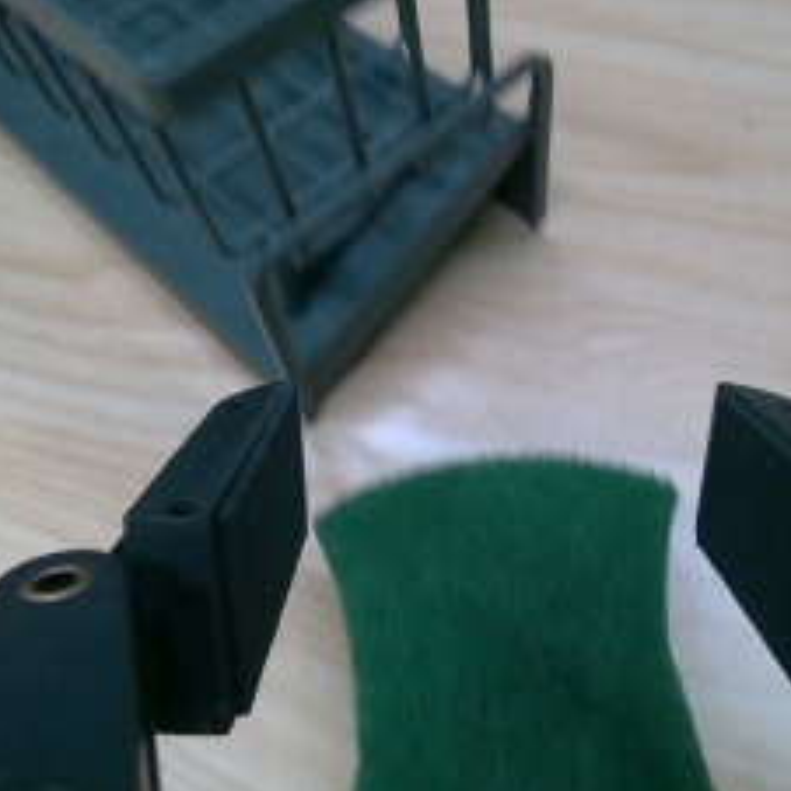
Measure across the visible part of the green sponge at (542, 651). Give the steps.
True size ≈ 5.7 cm
Endpoints: (359, 672), (665, 638)
Size in the image = √((665 - 359)² + (672 - 638)²) = 308 px
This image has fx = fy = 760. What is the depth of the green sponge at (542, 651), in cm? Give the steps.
Depth = focal length · true size / size in the image = 760 · 5.7 / 308 = 14.1 cm
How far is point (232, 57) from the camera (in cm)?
12.0
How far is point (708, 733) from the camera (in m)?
0.155
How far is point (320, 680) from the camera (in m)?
0.168
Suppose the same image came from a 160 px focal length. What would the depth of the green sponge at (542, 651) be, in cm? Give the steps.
Depth = focal length · true size / size in the image = 160 · 5.7 / 308 = 3.0 cm
